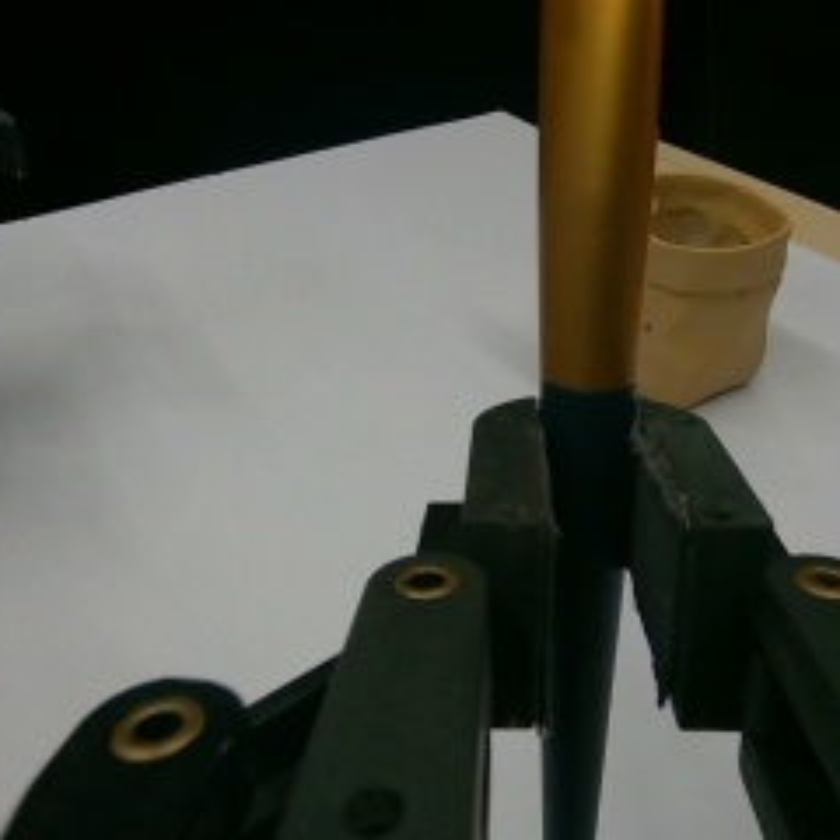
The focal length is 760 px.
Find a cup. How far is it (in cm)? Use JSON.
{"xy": [719, 229], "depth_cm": 33.1}
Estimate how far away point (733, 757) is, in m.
0.21
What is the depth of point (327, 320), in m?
0.39
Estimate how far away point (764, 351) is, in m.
0.33
